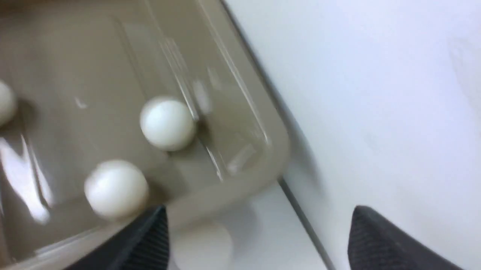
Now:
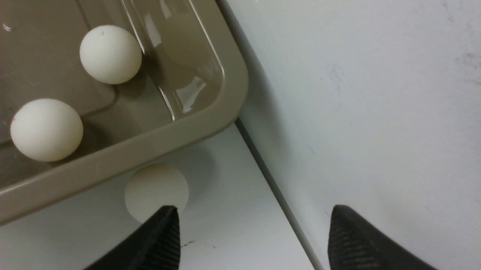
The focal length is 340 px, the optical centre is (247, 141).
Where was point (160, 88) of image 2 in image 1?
[208, 151]
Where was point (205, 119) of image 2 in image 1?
[252, 184]
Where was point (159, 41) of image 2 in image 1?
[210, 109]
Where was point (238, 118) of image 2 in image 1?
[281, 176]
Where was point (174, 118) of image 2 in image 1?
[222, 178]
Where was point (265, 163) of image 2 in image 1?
[307, 220]
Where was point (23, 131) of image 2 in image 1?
[94, 194]
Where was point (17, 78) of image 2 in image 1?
[87, 146]
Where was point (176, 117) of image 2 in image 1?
[224, 177]
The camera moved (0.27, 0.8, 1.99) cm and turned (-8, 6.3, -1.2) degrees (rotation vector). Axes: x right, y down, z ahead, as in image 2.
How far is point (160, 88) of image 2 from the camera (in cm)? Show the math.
In image 1: (208, 151)
Lens distortion: small
Corrected for the turn = (208, 151) rotated by (8, -6.3, 1.2) degrees = (169, 102)
Parallax in y = 102 - 88 = 14 px
Pixels from centre = 102 - 141 = -39 px
Depth = (focal length · move down - pixels from centre · move ahead) / parallax = (340 · 0.8 - (-39) · 1.99) / 14 = (272 - (-77.61)) / 14 = 349.61 / 14 = 25.0 cm
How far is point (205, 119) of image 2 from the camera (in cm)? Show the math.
In image 1: (252, 184)
Lens distortion: small
Corrected for the turn = (252, 184) rotated by (8, -6.3, 1.2) degrees = (214, 136)
Parallax in y = 136 - 119 = 17 px
Pixels from centre = 136 - 141 = -5 px
Depth = (focal length · move down - pixels from centre · move ahead) / parallax = (340 · 0.8 - (-5) · 1.99) / 17 = (272 - (-9.95)) / 17 = 281.95 / 17 = 16.6 cm
